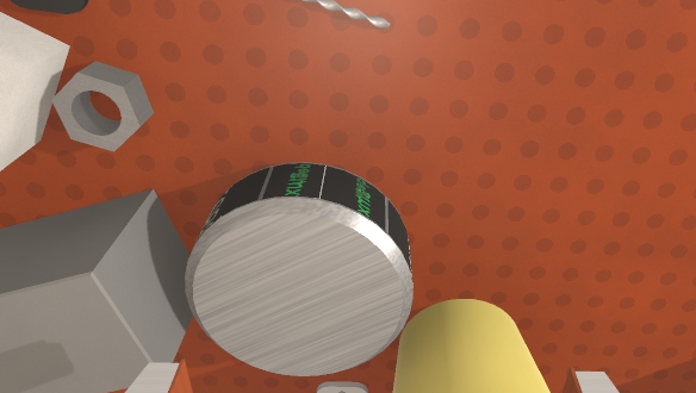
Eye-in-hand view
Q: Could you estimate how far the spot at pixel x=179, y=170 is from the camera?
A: 22.2 centimetres
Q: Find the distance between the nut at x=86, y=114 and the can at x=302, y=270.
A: 9.5 centimetres
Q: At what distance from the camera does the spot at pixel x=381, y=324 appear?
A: 21.1 centimetres
